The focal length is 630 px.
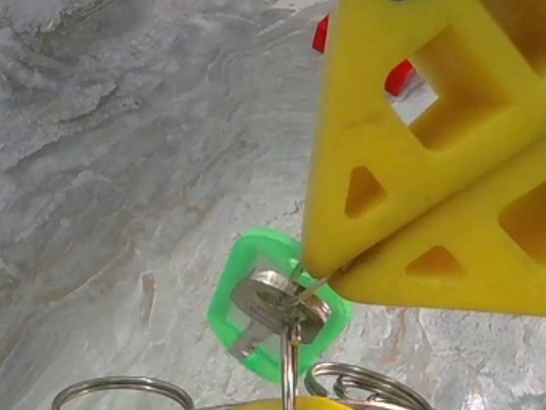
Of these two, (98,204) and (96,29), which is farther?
(96,29)

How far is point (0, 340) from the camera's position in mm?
268

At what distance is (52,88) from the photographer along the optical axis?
13.74 inches

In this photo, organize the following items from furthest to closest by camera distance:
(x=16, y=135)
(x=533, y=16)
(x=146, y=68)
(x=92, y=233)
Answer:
(x=146, y=68), (x=16, y=135), (x=92, y=233), (x=533, y=16)

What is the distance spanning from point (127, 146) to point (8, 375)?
13.0 cm

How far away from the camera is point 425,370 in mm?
290

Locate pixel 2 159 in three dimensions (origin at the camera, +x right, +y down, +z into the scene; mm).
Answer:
(-137, -23, 318)

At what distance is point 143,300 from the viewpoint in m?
0.288

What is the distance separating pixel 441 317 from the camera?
1.004ft

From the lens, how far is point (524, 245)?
0.235ft

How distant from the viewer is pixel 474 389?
28.8 centimetres

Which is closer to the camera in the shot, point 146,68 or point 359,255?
point 359,255

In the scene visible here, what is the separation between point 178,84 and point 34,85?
0.261ft

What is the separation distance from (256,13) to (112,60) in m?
0.102

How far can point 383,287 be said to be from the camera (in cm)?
7.6

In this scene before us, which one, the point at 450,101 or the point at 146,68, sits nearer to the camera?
the point at 450,101

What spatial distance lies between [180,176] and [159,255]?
48mm

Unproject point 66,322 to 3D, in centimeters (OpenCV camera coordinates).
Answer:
(-9.1, 5.2, 27.7)

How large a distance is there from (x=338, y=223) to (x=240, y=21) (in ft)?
1.157

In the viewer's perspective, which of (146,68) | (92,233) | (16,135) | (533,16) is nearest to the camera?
(533,16)

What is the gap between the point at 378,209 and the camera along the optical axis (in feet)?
0.231

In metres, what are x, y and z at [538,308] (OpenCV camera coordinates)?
(0.030, 0.012, 0.071)

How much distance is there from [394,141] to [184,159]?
276mm
